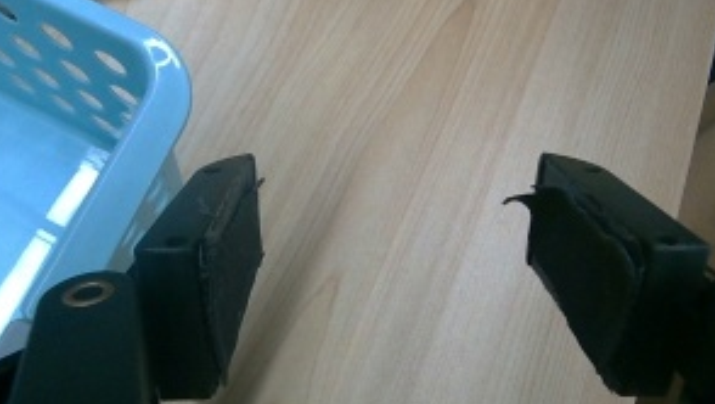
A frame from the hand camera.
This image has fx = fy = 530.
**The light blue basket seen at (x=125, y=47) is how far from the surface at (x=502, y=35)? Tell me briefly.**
17.2 centimetres

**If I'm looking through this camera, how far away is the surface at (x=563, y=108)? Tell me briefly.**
Depth: 23.3 centimetres.

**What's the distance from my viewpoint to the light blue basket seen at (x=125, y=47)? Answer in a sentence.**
The depth is 12.1 centimetres.

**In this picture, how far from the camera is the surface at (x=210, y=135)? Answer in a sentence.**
It's 20.2 centimetres away.

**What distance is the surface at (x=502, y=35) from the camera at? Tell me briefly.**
23.9 centimetres.

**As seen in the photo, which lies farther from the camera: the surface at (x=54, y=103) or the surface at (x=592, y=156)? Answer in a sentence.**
The surface at (x=592, y=156) is further.

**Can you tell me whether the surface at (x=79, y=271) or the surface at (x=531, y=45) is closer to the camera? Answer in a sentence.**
I'd say the surface at (x=79, y=271).

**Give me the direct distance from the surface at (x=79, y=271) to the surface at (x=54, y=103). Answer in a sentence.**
It comes to 9.7 centimetres.

